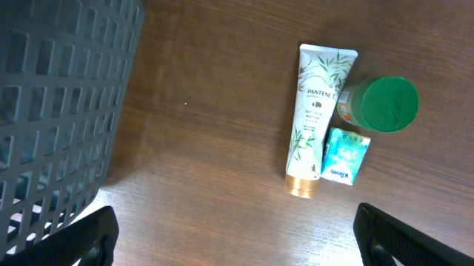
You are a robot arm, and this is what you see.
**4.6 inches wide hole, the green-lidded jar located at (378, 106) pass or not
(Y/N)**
Y

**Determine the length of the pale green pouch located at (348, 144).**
around 2.9 inches

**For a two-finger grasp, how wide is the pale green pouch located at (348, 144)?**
around 2.0 inches

